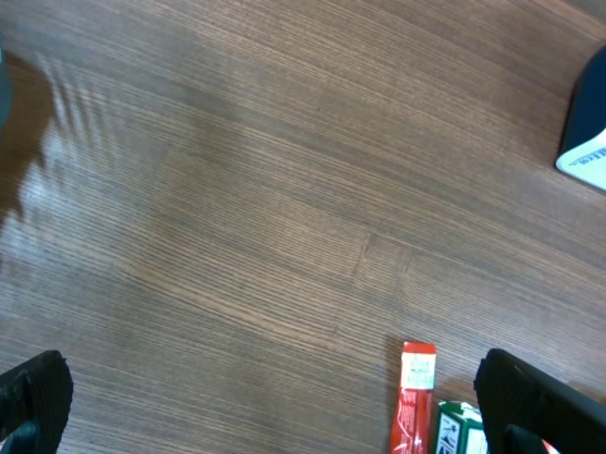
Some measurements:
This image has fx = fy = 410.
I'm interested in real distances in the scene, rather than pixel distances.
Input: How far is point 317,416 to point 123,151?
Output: 9.3 in
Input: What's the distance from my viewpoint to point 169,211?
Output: 11.3 in
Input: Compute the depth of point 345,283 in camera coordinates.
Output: 12.3 in
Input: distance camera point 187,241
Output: 11.3 in
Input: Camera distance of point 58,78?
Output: 11.1 in
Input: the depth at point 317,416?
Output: 11.5 in
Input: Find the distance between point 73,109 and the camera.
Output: 11.1 in
